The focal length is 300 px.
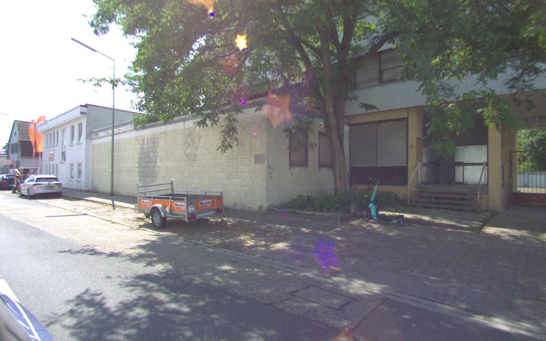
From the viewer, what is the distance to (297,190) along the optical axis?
11723 millimetres

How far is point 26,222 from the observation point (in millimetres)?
9200

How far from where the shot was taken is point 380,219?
855 centimetres

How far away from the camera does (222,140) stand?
1200 cm

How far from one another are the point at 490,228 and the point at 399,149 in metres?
5.56

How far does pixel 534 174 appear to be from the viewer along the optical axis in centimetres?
1421

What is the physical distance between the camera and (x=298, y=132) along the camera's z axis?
987cm

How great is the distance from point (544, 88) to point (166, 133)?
593 inches

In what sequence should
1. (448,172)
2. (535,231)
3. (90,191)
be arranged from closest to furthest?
(535,231)
(448,172)
(90,191)

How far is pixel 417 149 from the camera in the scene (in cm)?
1300

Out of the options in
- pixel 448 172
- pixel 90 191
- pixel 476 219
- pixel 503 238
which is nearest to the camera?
pixel 503 238

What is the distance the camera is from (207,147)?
41.5 feet

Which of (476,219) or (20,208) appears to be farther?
(20,208)

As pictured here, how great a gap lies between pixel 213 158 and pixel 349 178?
546 cm

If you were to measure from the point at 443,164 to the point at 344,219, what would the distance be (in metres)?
10.7

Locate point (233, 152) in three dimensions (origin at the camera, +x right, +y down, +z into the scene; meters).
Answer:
(-1.50, -0.66, 11.52)

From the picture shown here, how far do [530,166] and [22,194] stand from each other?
29.8 meters

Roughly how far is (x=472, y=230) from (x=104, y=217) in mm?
11788

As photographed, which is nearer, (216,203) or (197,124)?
(216,203)

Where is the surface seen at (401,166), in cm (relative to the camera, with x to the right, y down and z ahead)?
(561, -18, 1330)

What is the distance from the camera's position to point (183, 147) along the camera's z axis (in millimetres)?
13862

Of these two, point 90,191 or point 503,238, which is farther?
point 90,191

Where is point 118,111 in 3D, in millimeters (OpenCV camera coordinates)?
(-12462, -4605, 23990)
